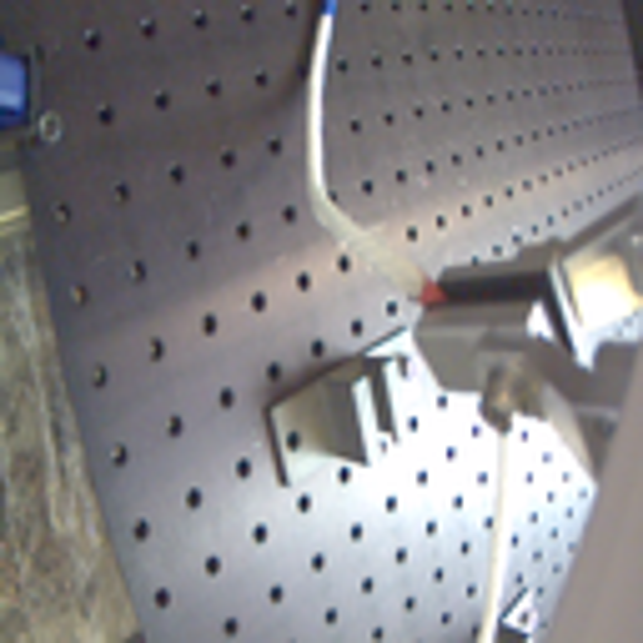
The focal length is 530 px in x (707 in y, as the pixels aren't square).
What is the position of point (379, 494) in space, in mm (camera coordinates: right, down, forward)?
(28, 66, 270)

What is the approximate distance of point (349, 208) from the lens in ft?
0.851

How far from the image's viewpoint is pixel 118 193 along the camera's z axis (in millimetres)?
206

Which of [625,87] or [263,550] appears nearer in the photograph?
[263,550]

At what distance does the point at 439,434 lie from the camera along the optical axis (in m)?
0.296

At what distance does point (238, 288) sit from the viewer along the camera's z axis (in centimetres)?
22.5

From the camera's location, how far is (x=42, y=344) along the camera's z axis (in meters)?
0.190

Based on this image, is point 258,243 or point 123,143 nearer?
point 123,143

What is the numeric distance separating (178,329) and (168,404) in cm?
2.3

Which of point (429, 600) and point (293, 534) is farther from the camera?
point (429, 600)

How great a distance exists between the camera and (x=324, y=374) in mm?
250

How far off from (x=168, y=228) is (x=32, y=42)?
80mm

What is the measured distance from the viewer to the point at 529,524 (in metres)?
0.352

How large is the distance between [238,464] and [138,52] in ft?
0.464

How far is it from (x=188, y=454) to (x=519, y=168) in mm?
264

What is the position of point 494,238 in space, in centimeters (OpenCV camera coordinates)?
(10.8, -4.2, 32.7)

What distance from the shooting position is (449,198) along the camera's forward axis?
0.990ft
